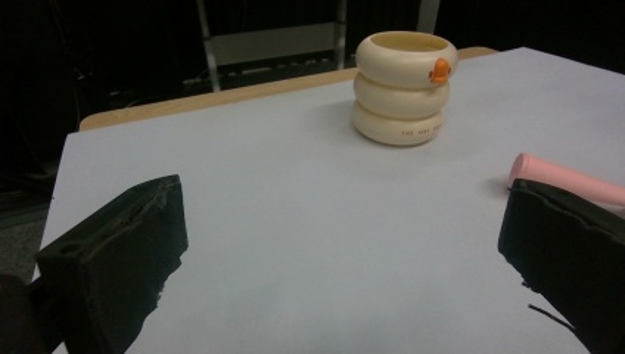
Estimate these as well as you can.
<question>How far is the cup at (x=404, y=87) from me, looking through this camera? A rough figure will do. Write numbers in words.</question>
<answer>One foot.</answer>
<question>Tell me the distance between the camera and the spot at pixel (x=248, y=59). A rough figure will do. Write numbers in words.</question>
<answer>Six feet.</answer>
<question>Give the depth of the spot at pixel (x=276, y=31) relative to the camera. A rough figure will do. Write numbers in words.</question>
<answer>Six feet.</answer>
<question>Where along the depth axis is the spot at pixel (x=201, y=22), counting from the camera? A rough figure will do. Write numbers in words.</question>
<answer>Five feet.</answer>
<question>Looking at this photo, what's the depth of the spot at pixel (x=131, y=24)? A rough figure will do. Write numbers in words.</question>
<answer>Five feet.</answer>
<question>how much farther is the spot at pixel (x=308, y=126) compared to the spot at pixel (x=572, y=210)
A rough figure will do. Write numbers in words.</question>
<answer>One foot.</answer>
<question>Judge whether the brush handle at (x=563, y=179) lies more than 2 feet away from the camera. Return a boolean.</question>
<answer>False</answer>
<question>How far back from the lens is the spot at pixel (x=394, y=25)? A rough figure will do. Write numbers in words.</question>
<answer>Seven feet.</answer>
